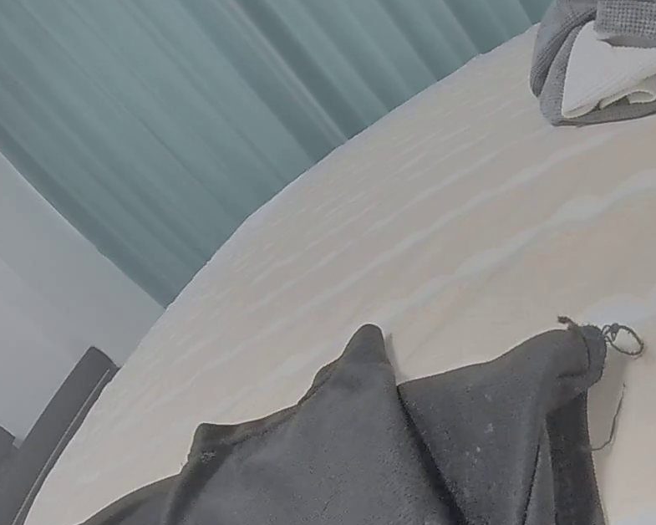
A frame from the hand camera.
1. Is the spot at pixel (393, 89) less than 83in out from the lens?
Yep.
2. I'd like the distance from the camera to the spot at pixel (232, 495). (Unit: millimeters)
Looks like 211mm.
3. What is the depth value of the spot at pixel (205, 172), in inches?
Roughly 82.0in from the viewpoint.
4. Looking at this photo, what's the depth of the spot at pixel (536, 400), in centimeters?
It's about 11.2cm away.
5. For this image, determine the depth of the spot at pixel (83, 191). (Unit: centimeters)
240.8cm.
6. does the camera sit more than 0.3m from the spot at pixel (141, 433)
Yep.
